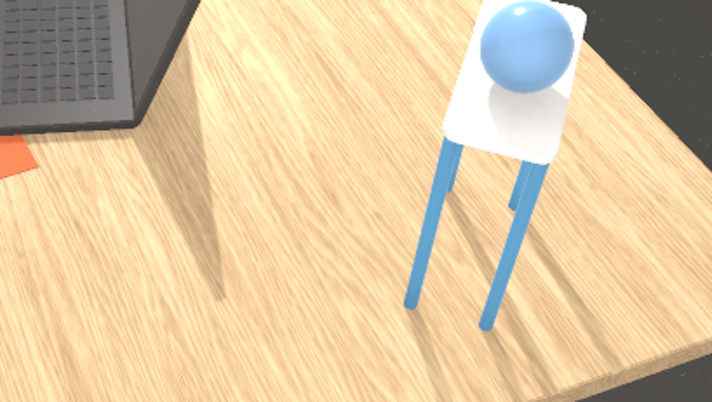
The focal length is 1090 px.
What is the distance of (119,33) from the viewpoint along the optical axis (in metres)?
1.14

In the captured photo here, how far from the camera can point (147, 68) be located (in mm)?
1044

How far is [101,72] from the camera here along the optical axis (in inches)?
43.08

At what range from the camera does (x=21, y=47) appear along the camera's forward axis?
1108mm

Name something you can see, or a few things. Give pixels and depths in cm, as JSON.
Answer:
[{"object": "ball", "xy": [526, 46], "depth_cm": 77.4}, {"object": "laptop", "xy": [67, 11], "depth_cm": 115.7}]

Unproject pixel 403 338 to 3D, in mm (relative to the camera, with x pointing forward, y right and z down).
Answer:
(923, 39, 116)

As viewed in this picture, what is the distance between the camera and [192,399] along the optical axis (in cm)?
85.4

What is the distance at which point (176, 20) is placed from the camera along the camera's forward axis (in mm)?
990

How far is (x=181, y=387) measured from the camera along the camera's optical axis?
861 mm

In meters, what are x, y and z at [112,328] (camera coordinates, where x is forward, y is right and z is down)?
(0.893, -0.204, 0.106)

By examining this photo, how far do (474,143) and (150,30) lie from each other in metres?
0.42

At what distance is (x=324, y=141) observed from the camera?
3.545 feet
